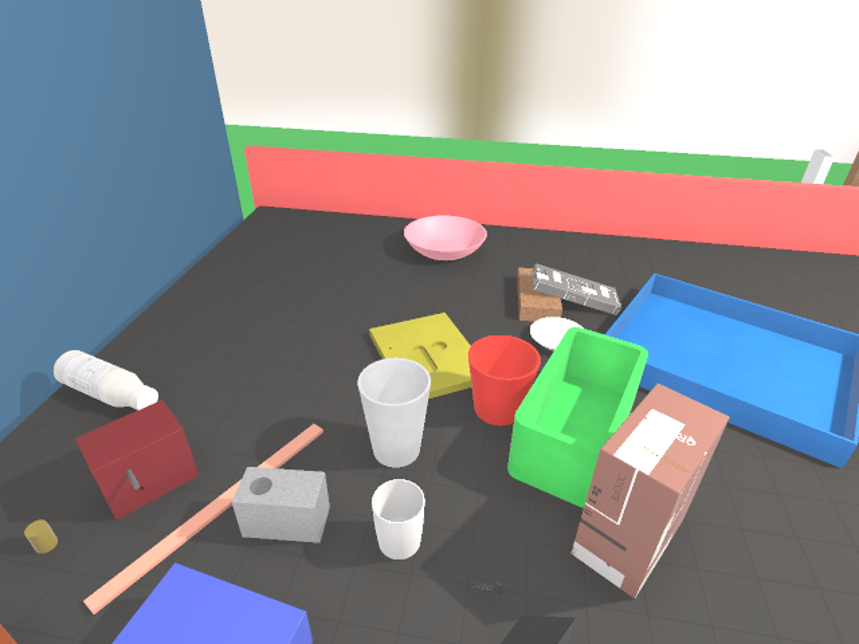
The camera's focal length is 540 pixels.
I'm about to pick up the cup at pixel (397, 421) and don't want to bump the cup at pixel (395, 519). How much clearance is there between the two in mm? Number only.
59
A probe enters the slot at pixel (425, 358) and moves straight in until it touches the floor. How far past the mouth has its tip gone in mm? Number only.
6
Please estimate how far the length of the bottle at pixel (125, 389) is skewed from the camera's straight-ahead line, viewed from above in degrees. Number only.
64
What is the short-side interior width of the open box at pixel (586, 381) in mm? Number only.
82
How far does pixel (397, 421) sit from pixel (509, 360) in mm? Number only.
191
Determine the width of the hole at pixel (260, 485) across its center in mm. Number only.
21
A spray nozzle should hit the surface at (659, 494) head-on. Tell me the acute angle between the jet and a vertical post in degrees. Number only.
90
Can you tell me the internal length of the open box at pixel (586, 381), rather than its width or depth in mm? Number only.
181
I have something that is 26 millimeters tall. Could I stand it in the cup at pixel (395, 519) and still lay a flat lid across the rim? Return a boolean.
True
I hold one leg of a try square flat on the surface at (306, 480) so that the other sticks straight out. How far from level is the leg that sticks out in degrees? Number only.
90
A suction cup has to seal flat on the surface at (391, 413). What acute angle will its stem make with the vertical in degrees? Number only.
84
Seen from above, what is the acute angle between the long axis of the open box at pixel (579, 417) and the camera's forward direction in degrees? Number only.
29
